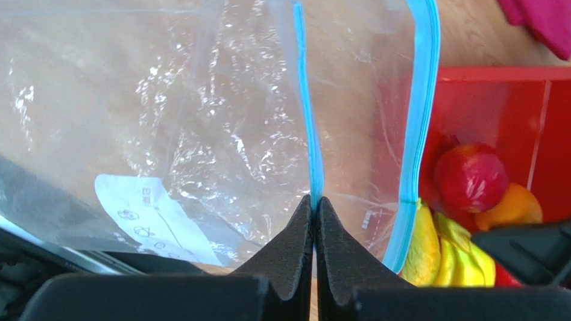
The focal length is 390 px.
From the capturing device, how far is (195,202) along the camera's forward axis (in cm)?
35.5

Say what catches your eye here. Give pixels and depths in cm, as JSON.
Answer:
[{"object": "white label", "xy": [153, 221], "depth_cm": 35.3}]

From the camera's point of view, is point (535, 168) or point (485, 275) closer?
point (485, 275)

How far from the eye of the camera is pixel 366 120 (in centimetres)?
40.2

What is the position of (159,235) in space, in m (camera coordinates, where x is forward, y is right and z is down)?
(0.359, -0.111, 0.066)

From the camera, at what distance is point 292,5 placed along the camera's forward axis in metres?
0.335

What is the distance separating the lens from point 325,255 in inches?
3.64

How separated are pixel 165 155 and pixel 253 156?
74mm

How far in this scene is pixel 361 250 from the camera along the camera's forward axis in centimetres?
9.5

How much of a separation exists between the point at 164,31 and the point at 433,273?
0.360 m

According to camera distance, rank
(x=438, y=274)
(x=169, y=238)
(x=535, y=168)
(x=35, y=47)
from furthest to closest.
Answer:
1. (x=535, y=168)
2. (x=438, y=274)
3. (x=169, y=238)
4. (x=35, y=47)

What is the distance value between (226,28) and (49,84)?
140 millimetres

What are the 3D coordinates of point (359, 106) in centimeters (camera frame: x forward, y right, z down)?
(39.7, 7.6, -5.6)

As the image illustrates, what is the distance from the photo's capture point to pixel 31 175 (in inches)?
12.58

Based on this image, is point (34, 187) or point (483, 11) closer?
point (34, 187)

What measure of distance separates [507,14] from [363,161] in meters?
0.237

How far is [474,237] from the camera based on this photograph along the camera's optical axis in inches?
14.54

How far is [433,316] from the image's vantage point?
0.031 m
